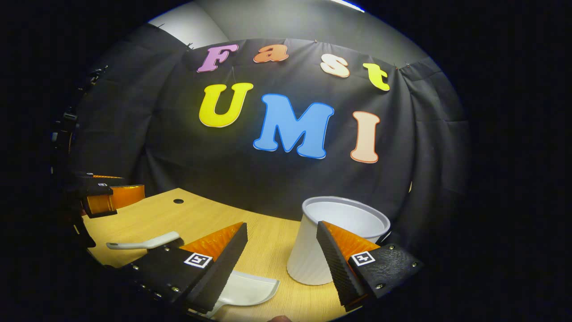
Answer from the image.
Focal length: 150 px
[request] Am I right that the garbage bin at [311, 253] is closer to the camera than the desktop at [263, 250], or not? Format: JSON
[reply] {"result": true}
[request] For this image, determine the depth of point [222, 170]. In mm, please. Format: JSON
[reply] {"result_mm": 664}
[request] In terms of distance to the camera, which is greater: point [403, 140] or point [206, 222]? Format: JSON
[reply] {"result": "point [403, 140]"}
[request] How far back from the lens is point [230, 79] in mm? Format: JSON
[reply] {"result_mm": 615}
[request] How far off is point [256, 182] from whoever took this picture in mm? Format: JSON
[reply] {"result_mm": 664}
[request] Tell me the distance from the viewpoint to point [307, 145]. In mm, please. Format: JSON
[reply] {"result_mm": 636}
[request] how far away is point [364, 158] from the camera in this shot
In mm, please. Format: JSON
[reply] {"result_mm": 622}
